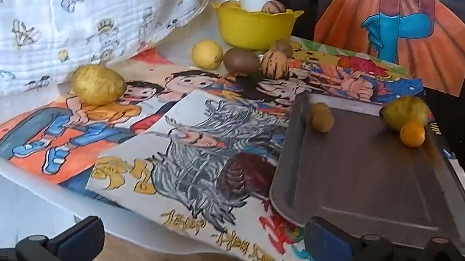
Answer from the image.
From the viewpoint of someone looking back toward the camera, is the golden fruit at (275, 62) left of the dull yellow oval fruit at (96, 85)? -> Yes
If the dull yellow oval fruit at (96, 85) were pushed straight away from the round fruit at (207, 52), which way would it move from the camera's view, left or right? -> Left
